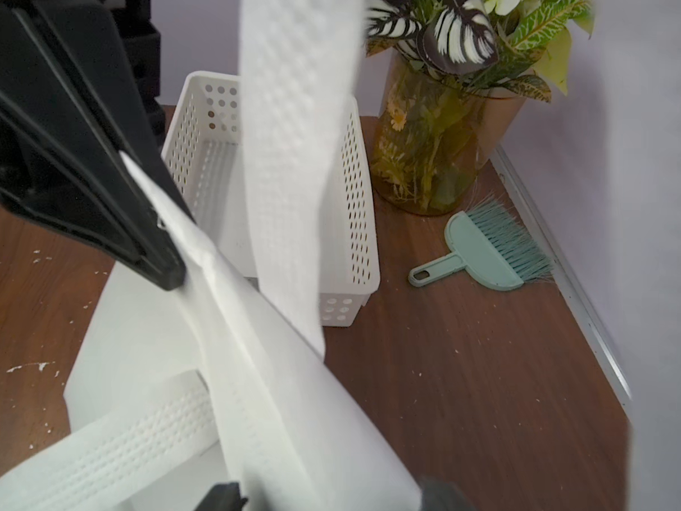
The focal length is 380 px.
Input: What's the camera's distance to the spot at pixel x=623, y=412 in m?
Output: 0.420
Input: Can you measure the spot at pixel x=669, y=405 to the spot at pixel x=623, y=412 in m?
Output: 0.039
Input: Depth check: is the spot at pixel x=669, y=405 in front of the spot at pixel x=16, y=9 from the camera's point of view? True or false?
Output: False
